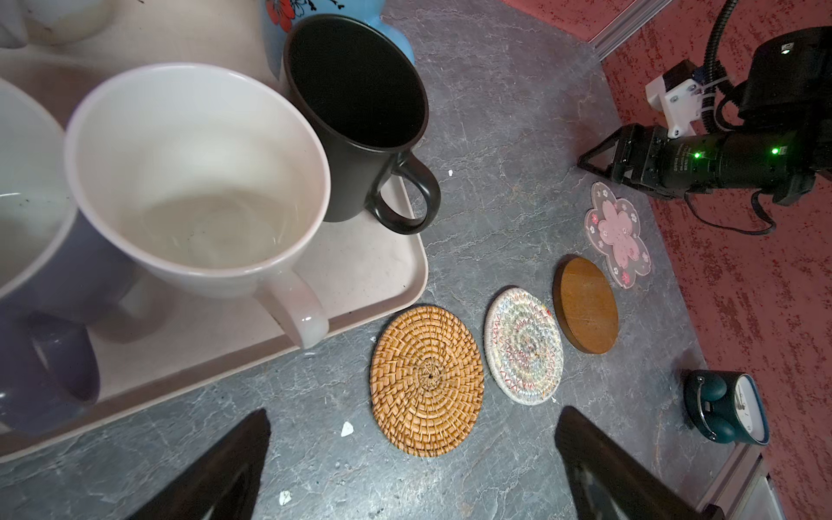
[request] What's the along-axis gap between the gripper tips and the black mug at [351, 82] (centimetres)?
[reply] Approx. 17.2 cm.
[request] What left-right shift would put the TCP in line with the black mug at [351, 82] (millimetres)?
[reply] 40 mm to the left or so.
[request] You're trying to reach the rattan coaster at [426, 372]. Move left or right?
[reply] From what I can see, right.
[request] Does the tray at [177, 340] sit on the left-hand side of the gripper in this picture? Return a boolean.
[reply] True
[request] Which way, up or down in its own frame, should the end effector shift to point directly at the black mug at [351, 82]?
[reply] In gripper coordinates, pointing straight at the black mug at [351, 82] requires the gripper to move up.
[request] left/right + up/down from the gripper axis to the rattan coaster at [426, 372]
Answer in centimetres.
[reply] You'd move 1.3 cm to the right and 9.7 cm down.
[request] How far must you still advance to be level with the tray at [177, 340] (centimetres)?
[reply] About 7.3 cm.
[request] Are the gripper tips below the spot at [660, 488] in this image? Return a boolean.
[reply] False.
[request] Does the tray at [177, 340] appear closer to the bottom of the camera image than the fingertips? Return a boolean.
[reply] False.
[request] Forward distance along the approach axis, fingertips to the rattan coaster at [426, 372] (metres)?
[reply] Roughly 0.112 m ahead of the tips.
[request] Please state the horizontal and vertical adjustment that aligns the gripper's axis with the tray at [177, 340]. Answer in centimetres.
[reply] The sideways and vertical offset from the gripper's axis to the tray at [177, 340] is 13.6 cm to the left and 2.9 cm down.
